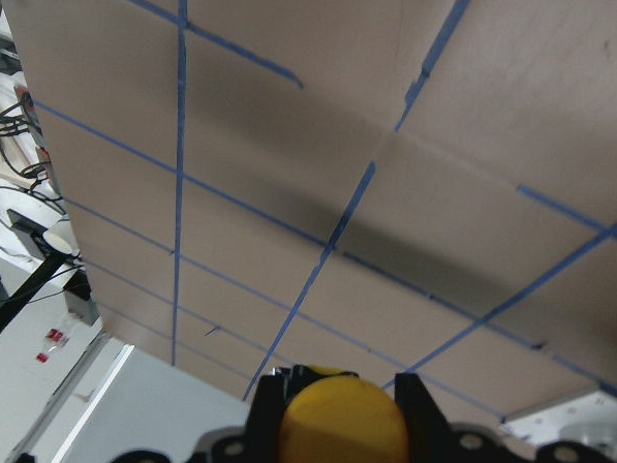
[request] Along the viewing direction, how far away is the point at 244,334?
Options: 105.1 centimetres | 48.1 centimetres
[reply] 105.1 centimetres
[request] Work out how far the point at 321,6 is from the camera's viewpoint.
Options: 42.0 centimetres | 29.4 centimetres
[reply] 42.0 centimetres
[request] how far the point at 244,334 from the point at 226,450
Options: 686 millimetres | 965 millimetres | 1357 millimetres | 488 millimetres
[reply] 965 millimetres
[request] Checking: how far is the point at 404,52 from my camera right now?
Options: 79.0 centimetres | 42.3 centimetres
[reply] 42.3 centimetres
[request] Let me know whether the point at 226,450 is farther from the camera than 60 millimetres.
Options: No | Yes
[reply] Yes
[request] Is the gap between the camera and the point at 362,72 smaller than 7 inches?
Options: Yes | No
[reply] No
